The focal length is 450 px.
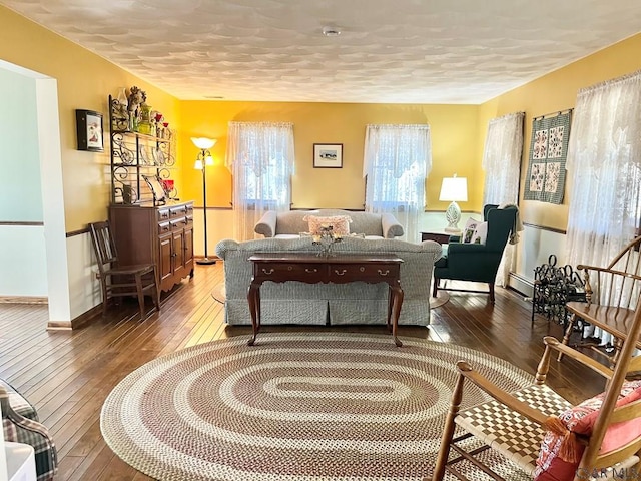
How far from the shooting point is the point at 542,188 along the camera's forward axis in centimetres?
483

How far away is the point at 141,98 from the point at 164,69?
446 mm

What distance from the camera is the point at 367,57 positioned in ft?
14.0

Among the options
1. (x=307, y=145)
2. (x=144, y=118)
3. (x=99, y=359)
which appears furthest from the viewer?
(x=307, y=145)

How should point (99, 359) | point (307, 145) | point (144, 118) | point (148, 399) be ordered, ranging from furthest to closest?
point (307, 145), point (144, 118), point (99, 359), point (148, 399)

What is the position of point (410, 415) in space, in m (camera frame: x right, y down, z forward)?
(0.51, 0.99, 2.54)

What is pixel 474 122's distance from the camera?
7.00 m

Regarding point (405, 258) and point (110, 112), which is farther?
point (110, 112)

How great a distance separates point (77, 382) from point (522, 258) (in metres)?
4.71

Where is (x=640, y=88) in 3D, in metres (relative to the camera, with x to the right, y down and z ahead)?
(2.35, -1.11, 3.31)

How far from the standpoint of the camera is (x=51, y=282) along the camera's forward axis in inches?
153

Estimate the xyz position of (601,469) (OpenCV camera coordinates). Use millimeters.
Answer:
(899, 733, 1441)

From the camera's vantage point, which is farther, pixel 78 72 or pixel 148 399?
pixel 78 72

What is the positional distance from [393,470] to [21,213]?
14.4 ft

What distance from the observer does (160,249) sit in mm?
4691

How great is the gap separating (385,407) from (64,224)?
303 centimetres

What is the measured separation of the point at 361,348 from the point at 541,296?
184cm

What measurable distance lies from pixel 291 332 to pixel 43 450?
2338 mm

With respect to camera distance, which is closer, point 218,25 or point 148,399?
point 148,399

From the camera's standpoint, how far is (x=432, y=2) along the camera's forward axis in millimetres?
2900

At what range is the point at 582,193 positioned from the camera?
3.98 meters

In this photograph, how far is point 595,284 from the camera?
12.3ft

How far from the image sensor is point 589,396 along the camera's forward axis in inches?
109
